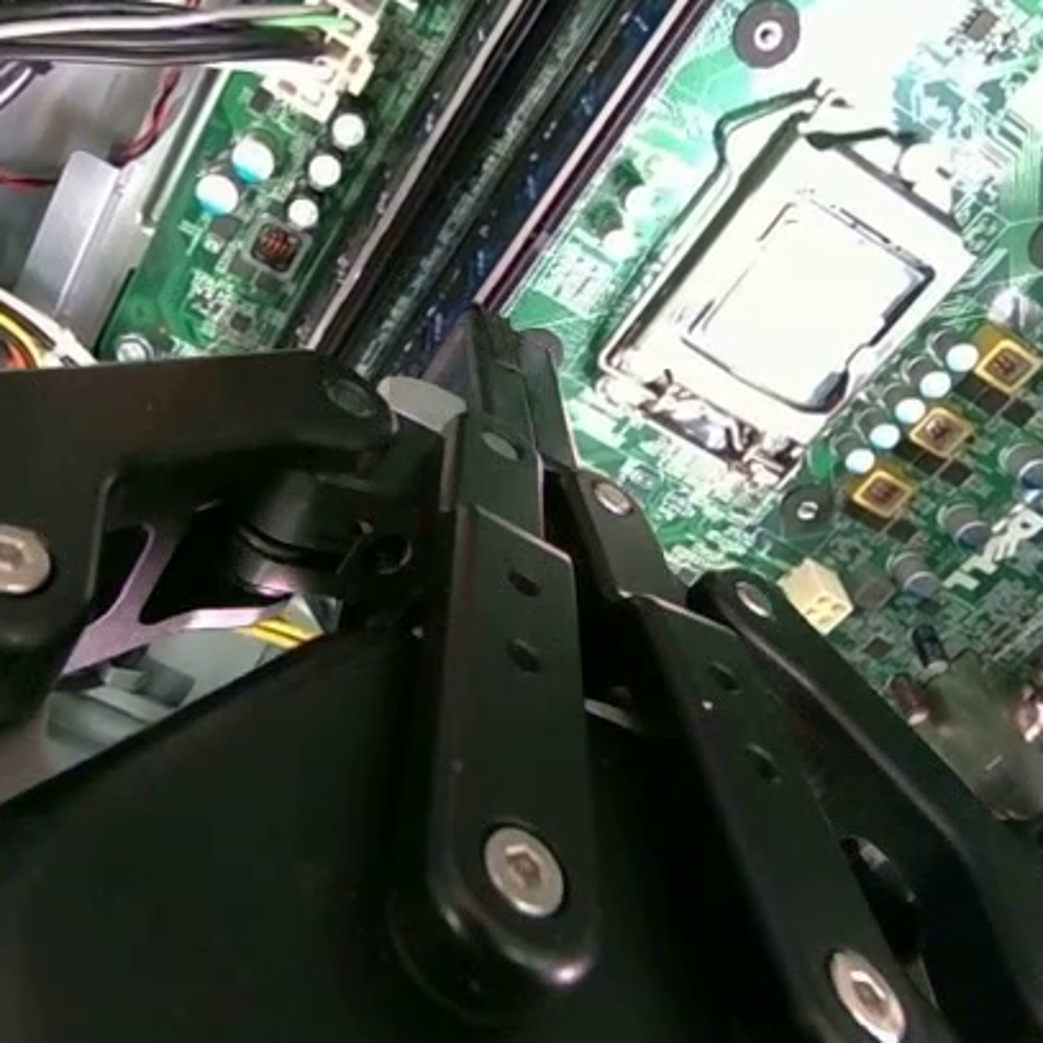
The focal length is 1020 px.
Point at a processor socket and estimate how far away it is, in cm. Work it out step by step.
Position in the image: (818, 265)
Opposite edges: (666, 424), (896, 177)
Size in pixels = sqrt((896 - 666)^2 + (424 - 177)^2) = 338 px
Physical size ≈ 6.6 cm
Distance from the camera = focal length * physical size / size in pixels = 1020 * 6.6 / 338 = 19.9 cm
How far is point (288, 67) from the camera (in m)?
0.156
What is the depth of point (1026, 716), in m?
0.246
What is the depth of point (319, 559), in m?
0.111
